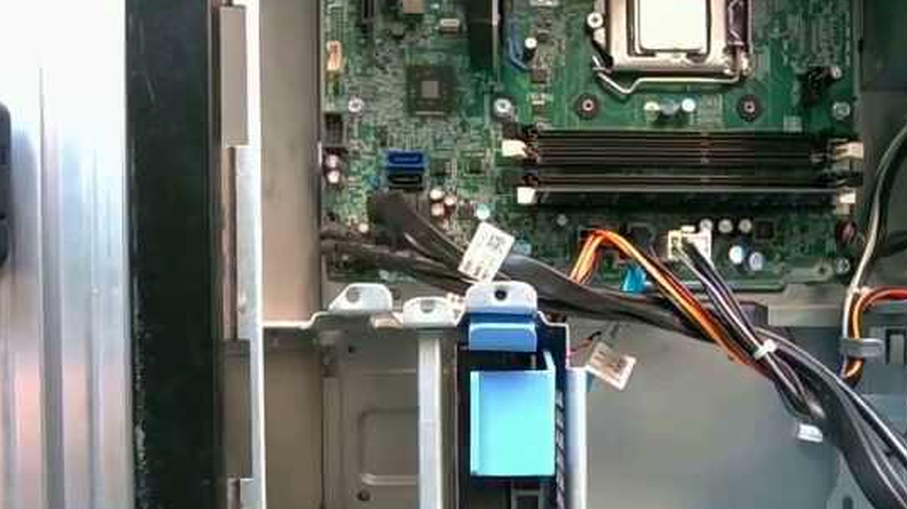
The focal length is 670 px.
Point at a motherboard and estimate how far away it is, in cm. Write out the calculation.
Pixel: (550, 85)
Edge pixels: (324, 110), (853, 110)
Size in pixels = 853 - 324 = 529 px
Actual size ~ 24.3 cm
Depth = focal length * actual size / size in pixels = 670 * 24.3 / 529 = 30.8 cm
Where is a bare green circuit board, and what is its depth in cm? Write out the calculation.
Pixel: (403, 88)
Edge pixels: (325, 109), (852, 109)
Size in pixels = 852 - 325 = 527 px
Actual size ~ 24.1 cm
Depth = focal length * actual size / size in pixels = 670 * 24.1 / 527 = 30.6 cm
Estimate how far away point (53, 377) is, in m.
0.31
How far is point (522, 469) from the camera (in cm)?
16.6
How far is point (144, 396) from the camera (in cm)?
14.4
